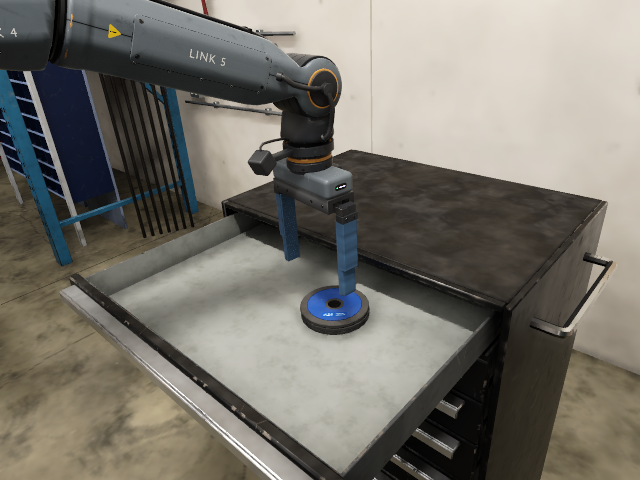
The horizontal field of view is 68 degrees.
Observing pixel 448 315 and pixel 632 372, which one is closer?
pixel 448 315

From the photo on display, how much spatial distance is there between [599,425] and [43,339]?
243.1 cm

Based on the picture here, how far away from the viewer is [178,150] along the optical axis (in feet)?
10.880

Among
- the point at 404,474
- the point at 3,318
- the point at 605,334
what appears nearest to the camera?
the point at 404,474

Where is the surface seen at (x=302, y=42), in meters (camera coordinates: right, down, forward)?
(-0.090, -1.011, 2.416)

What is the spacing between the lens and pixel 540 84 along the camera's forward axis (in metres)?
1.724

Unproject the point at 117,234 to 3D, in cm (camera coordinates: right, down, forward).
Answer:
(-142.0, -3.9, 331.1)

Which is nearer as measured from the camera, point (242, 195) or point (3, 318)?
point (242, 195)

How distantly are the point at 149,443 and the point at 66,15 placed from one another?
1.669m

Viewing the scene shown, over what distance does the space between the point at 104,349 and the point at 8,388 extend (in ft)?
1.295

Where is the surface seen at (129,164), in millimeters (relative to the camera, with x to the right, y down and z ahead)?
(-1772, -702, 4391)

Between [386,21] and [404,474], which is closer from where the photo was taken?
[404,474]

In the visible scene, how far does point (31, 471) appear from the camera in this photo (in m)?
1.646

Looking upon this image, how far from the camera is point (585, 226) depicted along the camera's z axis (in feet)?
2.790

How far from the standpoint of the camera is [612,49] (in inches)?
60.51

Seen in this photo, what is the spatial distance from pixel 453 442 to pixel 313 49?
207.4 centimetres

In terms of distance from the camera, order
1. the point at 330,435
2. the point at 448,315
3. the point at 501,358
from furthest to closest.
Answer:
the point at 448,315, the point at 501,358, the point at 330,435

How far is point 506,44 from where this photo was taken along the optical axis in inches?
68.97

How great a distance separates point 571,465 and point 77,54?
1.784m

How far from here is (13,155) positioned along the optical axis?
12.182 feet

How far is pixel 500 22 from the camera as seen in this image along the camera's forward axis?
68.39 inches

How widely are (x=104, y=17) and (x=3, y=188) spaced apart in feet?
15.600

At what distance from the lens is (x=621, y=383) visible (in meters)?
1.847
